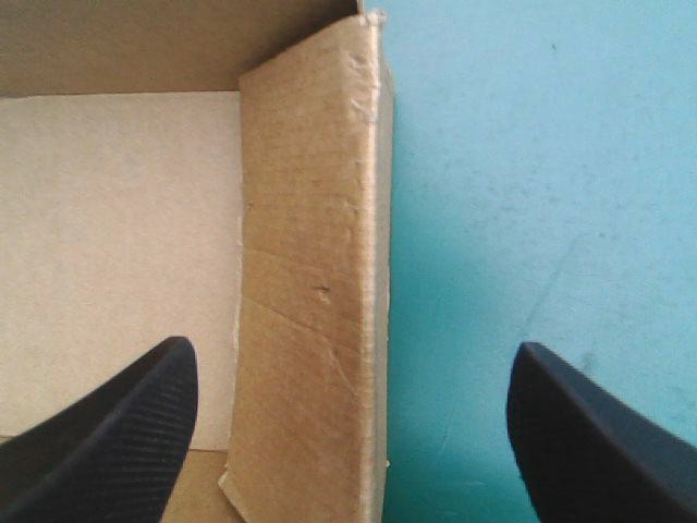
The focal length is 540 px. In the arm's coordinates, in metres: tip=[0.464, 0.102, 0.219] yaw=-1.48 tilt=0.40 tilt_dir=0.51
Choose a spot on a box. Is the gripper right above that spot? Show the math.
Box: at (175, 202)
Where the gripper would land: (396, 304)
Offset right in the image ≈ -0.109 m
Offset up in the image ≈ 0.048 m
Image right, in the arm's axes = (cos(yaw), sin(yaw)) = (cos(-1.48), sin(-1.48)) = (0.091, -0.996)
Image up, in the arm's axes = (-sin(yaw), cos(yaw)) = (0.996, 0.091)
Move = offset right × image right + offset up × image up = -0.109 × (0.091, -0.996) + 0.048 × (0.996, 0.091) = (0.038, 0.113) m
Goal = tip + move = (0.464, 0.102) + (0.038, 0.113) = (0.502, 0.215) m
Distance to move = √(0.038² + 0.113²) = 0.119 m
Lined up (within 0.02 m)? 0.119 ≥ 0.02, so no
